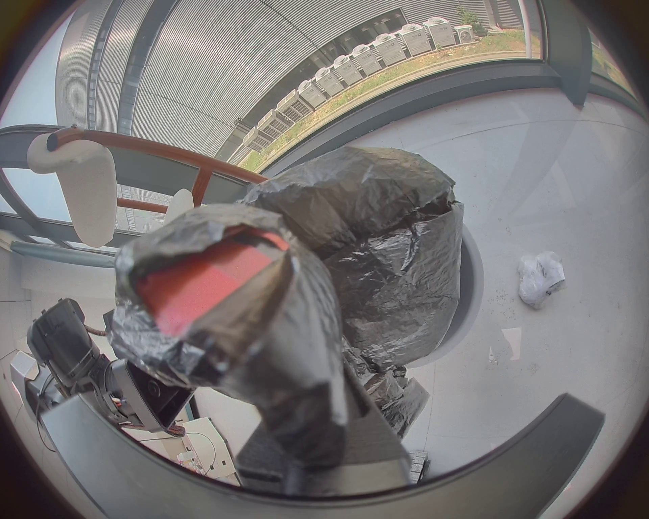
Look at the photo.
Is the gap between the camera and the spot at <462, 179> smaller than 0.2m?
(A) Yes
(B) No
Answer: (B)
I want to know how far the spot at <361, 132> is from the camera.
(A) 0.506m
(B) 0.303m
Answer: (A)
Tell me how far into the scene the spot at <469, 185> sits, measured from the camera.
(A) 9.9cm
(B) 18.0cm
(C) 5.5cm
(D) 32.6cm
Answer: (D)
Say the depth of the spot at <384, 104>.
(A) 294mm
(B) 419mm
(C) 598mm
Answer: (B)
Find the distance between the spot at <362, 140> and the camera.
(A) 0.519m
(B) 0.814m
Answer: (A)
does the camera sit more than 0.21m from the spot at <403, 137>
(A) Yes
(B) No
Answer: (A)
